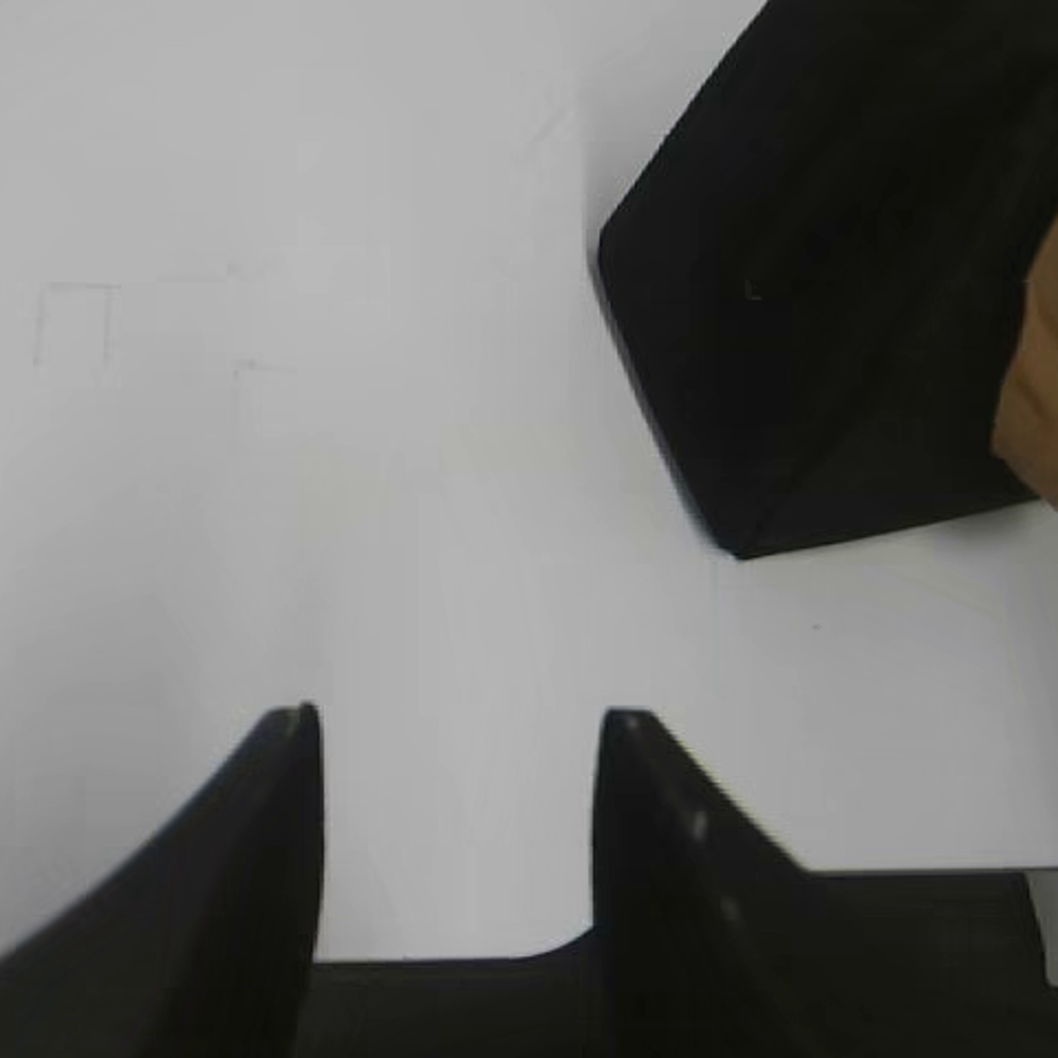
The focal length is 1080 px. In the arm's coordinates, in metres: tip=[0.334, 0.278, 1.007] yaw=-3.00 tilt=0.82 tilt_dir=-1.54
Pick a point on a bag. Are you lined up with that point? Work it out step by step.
Bag: pixel (834, 287)
Spot straight below the gripper: (359, 950)
Gap right in the image ~ 0.132 m
Gap up in the image ~ 0.182 m
Image right, in the arm's axes = (cos(yaw), sin(yaw)) = (cos(-3.00), sin(-3.00)) = (-0.990, -0.141)
Image up, in the arm's axes = (-sin(yaw), cos(yaw)) = (0.141, -0.990)
Move = gap right * image right + gap up * image up = 0.132 * (-0.990, -0.141) + 0.182 * (0.141, -0.990) = (-0.105, -0.199) m
Goal = tip + move = (0.334, 0.278) + (-0.105, -0.199) = (0.229, 0.079) m
Distance to move = sqrt((-0.105)**2 + (-0.199)**2) = 0.225 m
Lined up (within 0.02 m)? 0.225 >= 0.02, so no
